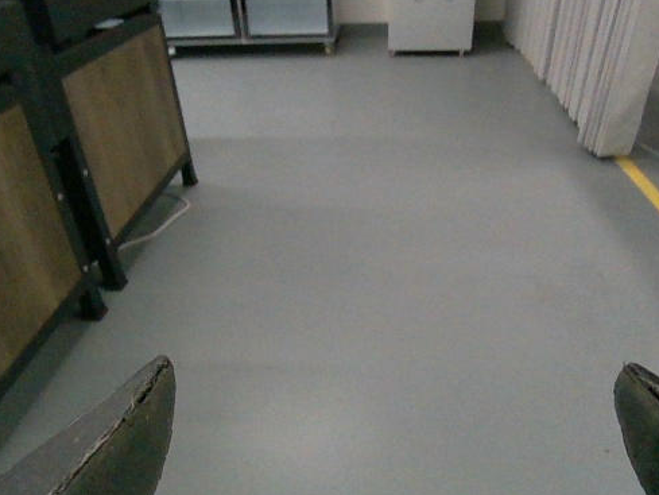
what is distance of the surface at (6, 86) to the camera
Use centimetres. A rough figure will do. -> ~106 centimetres.
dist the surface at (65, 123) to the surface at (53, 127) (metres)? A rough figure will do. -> ~0.04 metres.
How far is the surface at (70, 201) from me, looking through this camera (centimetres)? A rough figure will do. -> ~128 centimetres.
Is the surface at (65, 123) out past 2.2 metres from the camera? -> No.
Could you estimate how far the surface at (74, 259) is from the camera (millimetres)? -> ~1273 millimetres.
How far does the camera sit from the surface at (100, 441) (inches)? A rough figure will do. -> ~3 inches.
